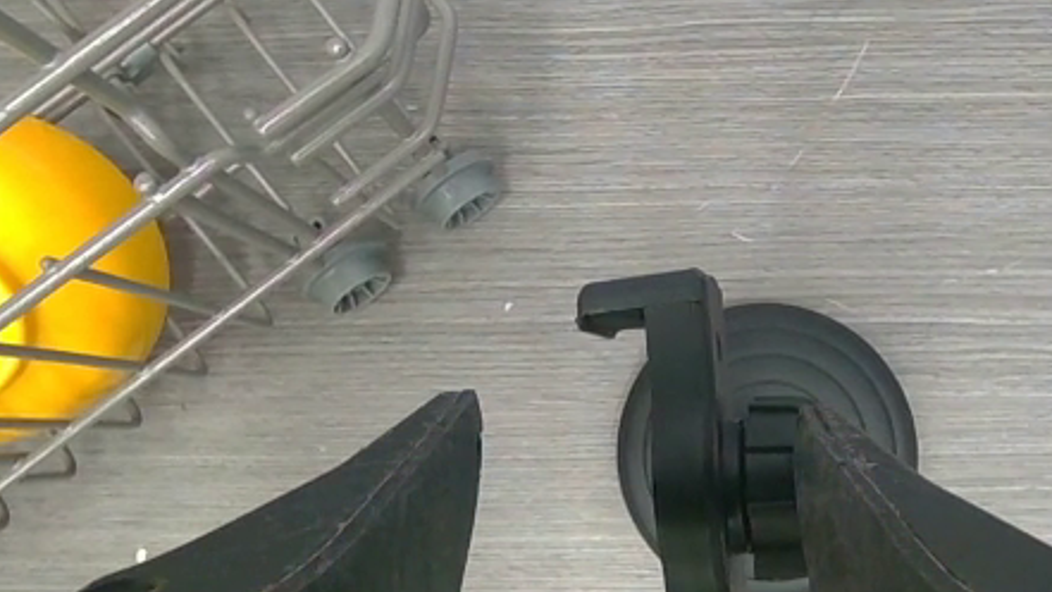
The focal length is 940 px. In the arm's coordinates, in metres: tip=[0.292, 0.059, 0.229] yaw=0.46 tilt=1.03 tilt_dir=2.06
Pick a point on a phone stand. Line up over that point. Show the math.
Phone stand: at (692, 481)
Spot straight below the gripper: (636, 426)
Error right in the picture ≈ 0.009 m
Error up in the picture ≈ -0.009 m
Picture right, in the arm's axes = (cos(yaw), sin(yaw)) = (cos(0.46), sin(0.46)) = (0.896, 0.444)
Picture up, in the arm's axes = (-sin(yaw), cos(yaw)) = (-0.444, 0.896)
Move = error right × picture right + error up × picture up = 0.009 × (0.896, 0.444) + (-0.009) × (-0.444, 0.896) = (0.012, -0.004) m
New position = tip + move = (0.292, 0.059) + (0.012, -0.004) = (0.304, 0.055) m
Distance to move = √(0.012² + (-0.004)²) = 0.013 m
Lined up already (within 0.02 m)? 0.013 < 0.02, so yes
